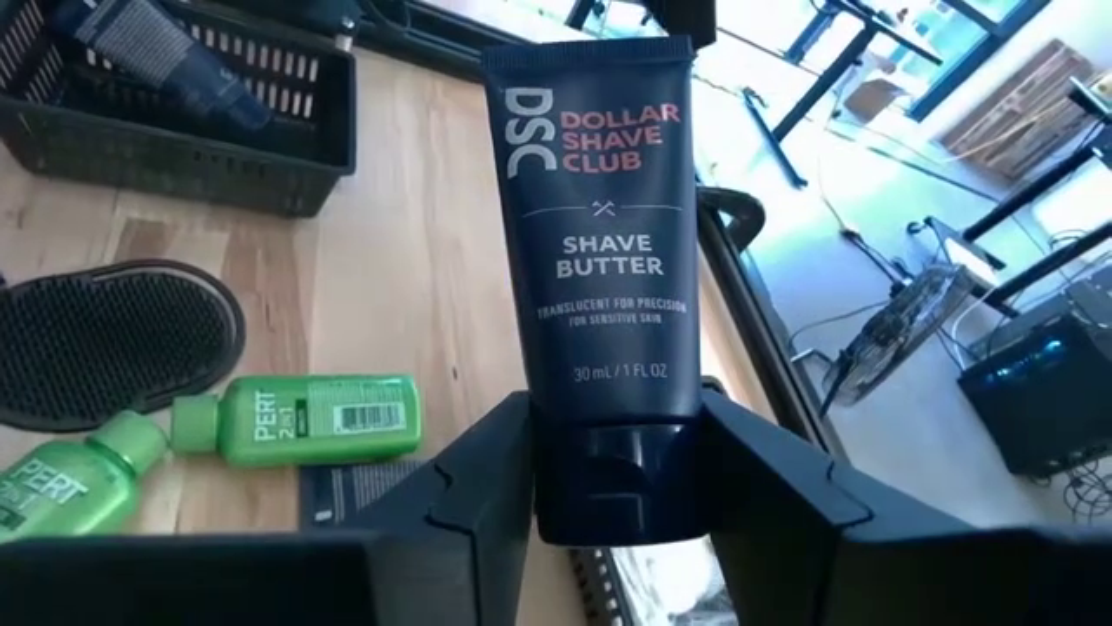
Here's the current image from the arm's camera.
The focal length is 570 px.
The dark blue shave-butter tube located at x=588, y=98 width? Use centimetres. 2.8 cm
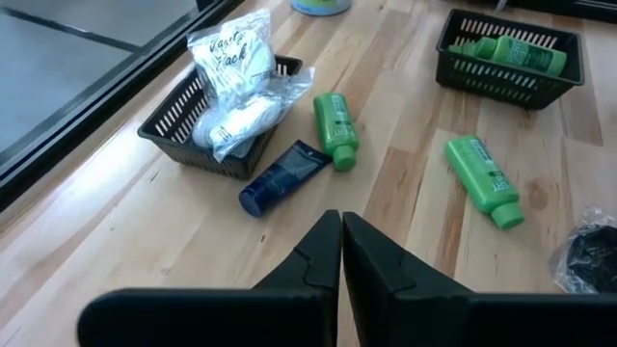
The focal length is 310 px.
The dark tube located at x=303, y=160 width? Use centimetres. 3.5 cm
